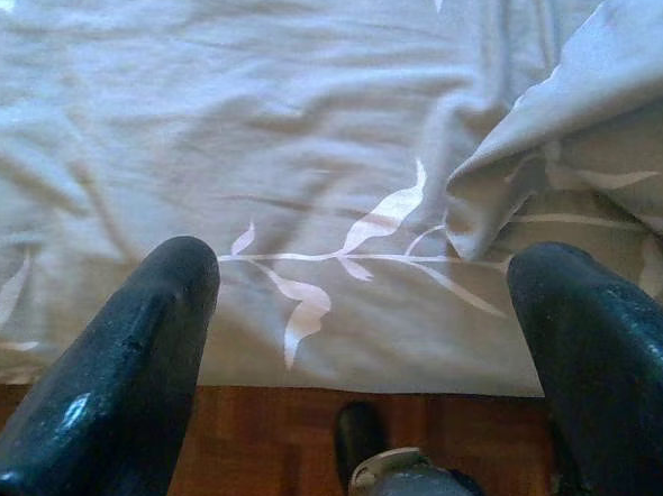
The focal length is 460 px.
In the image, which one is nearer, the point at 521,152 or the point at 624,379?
the point at 624,379

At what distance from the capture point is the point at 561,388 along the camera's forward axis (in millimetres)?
85

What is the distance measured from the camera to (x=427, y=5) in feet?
0.976

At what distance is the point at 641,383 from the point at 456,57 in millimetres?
269

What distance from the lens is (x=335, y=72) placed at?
11.27 inches

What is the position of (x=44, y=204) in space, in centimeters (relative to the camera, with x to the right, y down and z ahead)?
(-17.1, -2.6, 26.9)

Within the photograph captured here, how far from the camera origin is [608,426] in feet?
0.232

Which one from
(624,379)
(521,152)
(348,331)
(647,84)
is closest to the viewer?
(624,379)

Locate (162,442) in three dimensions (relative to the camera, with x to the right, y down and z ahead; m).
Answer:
(-0.026, 0.030, 0.071)

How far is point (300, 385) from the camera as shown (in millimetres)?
280

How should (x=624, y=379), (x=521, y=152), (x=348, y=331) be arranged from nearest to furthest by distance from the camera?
(x=624, y=379)
(x=521, y=152)
(x=348, y=331)

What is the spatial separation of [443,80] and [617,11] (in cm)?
9.8

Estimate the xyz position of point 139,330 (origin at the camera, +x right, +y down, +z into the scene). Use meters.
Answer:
(-0.028, 0.012, 0.066)

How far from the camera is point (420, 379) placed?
27.3 cm

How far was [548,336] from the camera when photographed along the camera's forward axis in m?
0.088

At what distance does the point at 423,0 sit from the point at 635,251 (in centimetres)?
20.6

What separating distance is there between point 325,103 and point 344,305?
12.5 centimetres

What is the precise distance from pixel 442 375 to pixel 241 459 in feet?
1.781

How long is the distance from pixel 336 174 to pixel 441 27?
0.124 m

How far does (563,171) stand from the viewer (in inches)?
9.35

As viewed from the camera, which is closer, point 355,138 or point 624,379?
point 624,379

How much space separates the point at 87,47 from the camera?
0.292 metres

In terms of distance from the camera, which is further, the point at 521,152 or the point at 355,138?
the point at 355,138
